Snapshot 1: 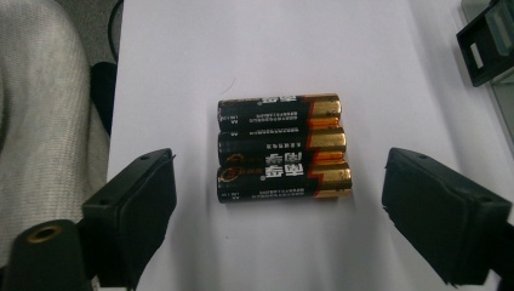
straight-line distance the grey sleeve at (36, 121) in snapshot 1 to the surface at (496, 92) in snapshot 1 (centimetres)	23.0
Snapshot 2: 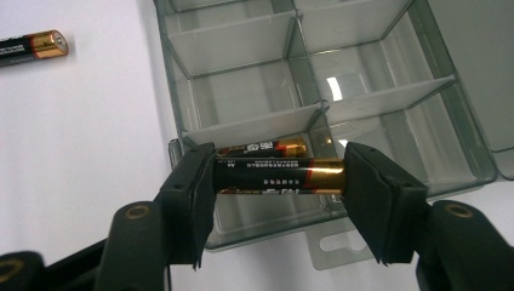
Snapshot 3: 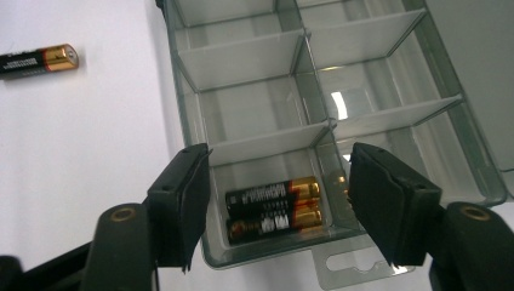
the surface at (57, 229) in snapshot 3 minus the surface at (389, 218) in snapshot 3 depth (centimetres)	7.9
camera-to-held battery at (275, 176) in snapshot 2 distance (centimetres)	8.4
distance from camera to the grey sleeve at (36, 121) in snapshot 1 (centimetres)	14.4
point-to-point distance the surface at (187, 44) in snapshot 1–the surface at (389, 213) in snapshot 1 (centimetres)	11.7
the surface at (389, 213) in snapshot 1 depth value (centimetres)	8.8
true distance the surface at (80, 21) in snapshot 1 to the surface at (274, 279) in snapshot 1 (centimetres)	118.1
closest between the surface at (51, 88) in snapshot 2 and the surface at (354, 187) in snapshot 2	surface at (354, 187) in snapshot 2
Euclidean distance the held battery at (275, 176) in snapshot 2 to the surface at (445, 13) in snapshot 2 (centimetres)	18.0
